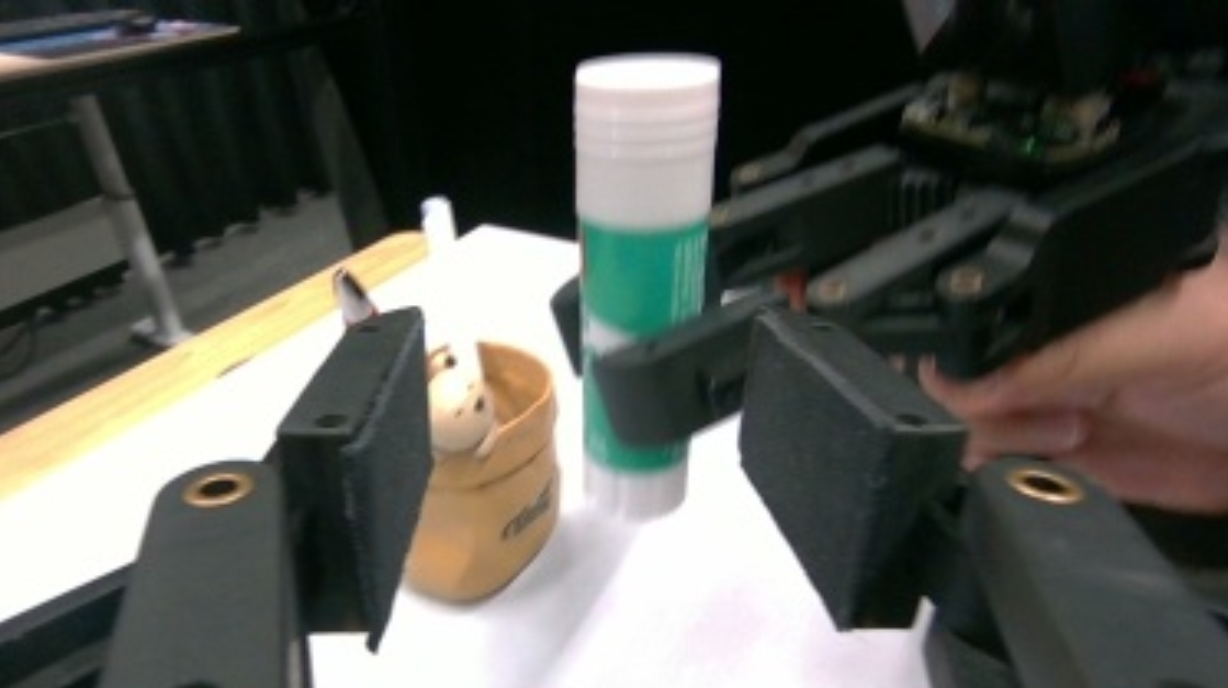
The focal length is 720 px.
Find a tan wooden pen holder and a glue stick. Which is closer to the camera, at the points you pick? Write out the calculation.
Tan wooden pen holder: at (488, 518), depth: about 26.8 cm
Glue stick: at (643, 90), depth: about 12.4 cm
Depths: 12.4 < 26.8
Closer to the camera: glue stick
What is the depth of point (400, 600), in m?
0.29
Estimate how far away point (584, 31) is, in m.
1.04
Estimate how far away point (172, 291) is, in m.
2.12
